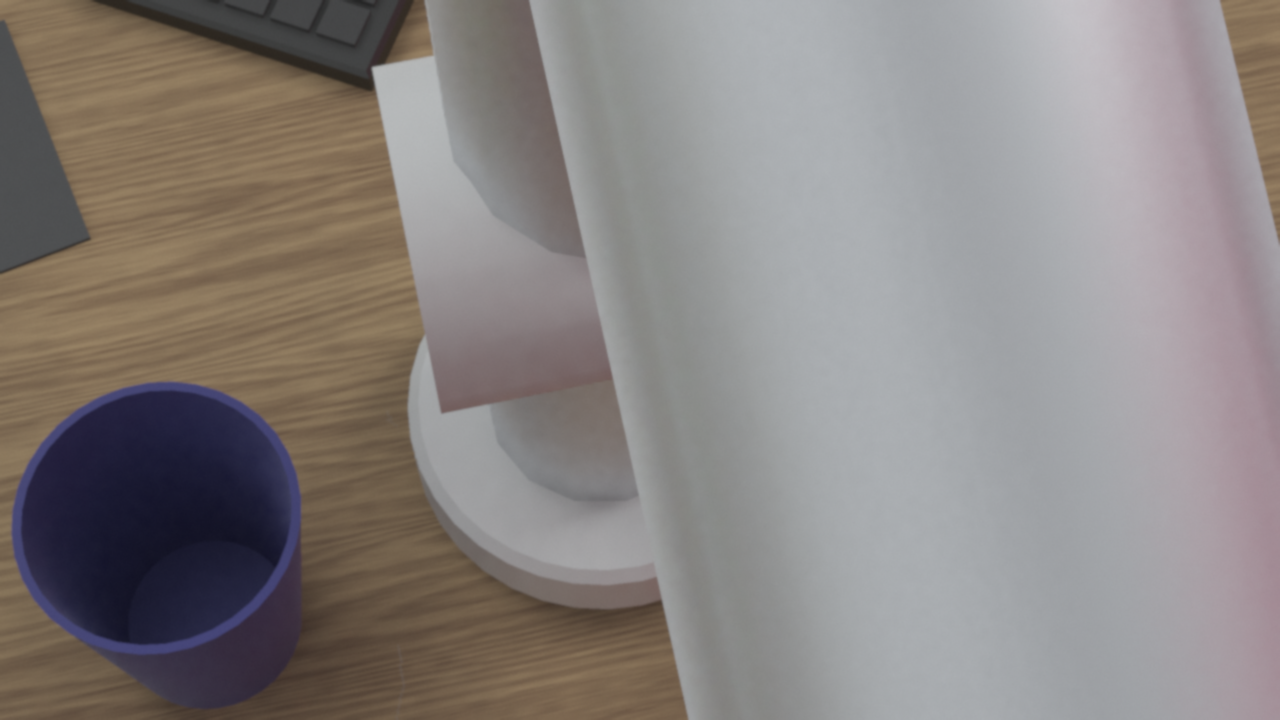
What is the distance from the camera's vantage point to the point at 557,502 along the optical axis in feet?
2.916

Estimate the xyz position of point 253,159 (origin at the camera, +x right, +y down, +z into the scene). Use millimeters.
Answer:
(-147, -76, 981)

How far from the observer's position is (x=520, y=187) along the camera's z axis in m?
0.693

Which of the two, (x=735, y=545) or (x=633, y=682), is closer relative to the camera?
(x=735, y=545)

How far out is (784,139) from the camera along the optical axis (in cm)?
27.4

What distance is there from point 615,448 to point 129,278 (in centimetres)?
22.5

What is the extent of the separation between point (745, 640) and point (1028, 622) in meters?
0.033

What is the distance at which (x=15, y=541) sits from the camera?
80.4 centimetres

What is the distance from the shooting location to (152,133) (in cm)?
98.5

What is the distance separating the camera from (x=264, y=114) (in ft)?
3.242

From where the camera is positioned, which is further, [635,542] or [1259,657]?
[635,542]

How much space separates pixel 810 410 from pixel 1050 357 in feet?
0.084

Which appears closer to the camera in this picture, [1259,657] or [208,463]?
[1259,657]

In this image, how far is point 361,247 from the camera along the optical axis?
0.966m

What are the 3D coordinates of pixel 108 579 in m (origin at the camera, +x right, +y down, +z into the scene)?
(-0.182, 0.075, 0.884)

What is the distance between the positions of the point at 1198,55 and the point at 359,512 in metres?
0.664

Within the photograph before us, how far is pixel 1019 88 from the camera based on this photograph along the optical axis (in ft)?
0.890
